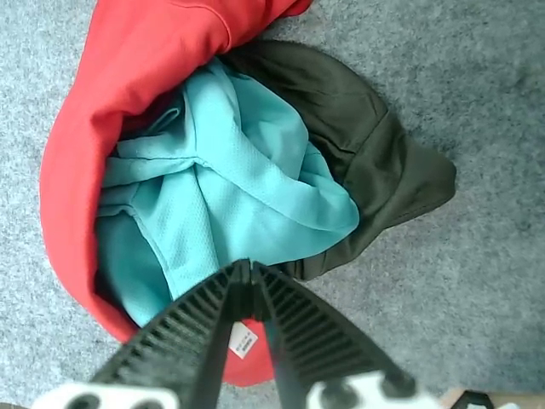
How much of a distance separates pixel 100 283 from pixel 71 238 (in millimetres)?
24

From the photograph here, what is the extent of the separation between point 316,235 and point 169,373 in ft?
0.423

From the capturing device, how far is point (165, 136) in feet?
0.649

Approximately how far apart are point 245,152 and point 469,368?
0.199 m

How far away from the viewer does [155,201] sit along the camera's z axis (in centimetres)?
18.9

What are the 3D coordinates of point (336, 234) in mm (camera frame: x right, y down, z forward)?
(36, 16, 211)

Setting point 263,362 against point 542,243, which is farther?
point 263,362

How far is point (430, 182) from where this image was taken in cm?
21.6

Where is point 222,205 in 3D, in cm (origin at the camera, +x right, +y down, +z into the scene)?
(-2.4, 0.0, 18.7)

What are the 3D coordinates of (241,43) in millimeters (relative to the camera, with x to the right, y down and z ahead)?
(-17, -94, 224)

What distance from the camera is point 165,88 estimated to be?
0.618 ft

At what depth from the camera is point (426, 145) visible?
242 millimetres

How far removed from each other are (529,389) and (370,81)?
8.54 inches

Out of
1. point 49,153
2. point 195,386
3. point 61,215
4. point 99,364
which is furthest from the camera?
point 99,364

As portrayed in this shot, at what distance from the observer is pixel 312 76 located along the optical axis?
24.6cm

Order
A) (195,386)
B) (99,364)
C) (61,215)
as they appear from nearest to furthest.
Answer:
(195,386) < (61,215) < (99,364)

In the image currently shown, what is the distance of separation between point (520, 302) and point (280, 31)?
0.757 feet

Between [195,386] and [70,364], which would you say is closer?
[195,386]

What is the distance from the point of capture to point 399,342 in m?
0.256

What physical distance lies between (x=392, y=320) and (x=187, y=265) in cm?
15.0

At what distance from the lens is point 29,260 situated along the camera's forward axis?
1.104ft

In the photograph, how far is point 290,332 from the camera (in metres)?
0.096

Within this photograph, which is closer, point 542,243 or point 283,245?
point 283,245
